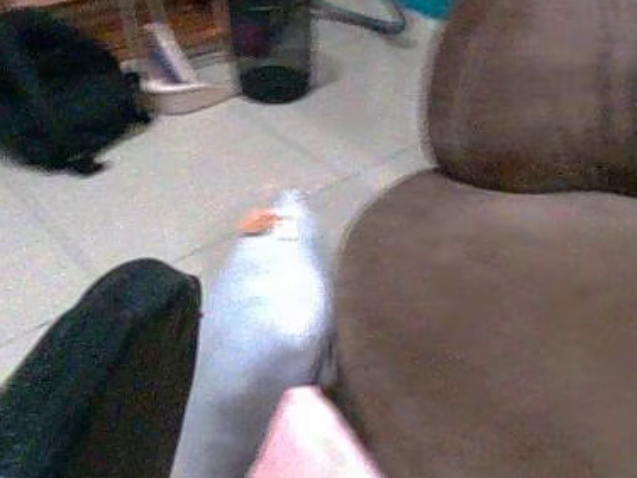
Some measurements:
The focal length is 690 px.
Give a pixel on the sofa seat, and its distance along the optical axis in millimetres. (546, 395), 538 mm
